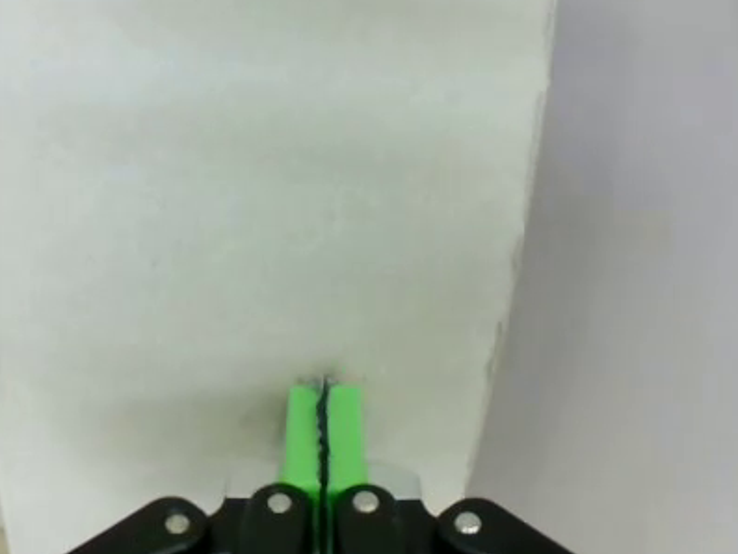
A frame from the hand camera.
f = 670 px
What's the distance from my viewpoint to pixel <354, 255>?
132 millimeters
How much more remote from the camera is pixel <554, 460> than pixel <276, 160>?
141 millimeters
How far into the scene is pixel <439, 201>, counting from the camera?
130 millimeters
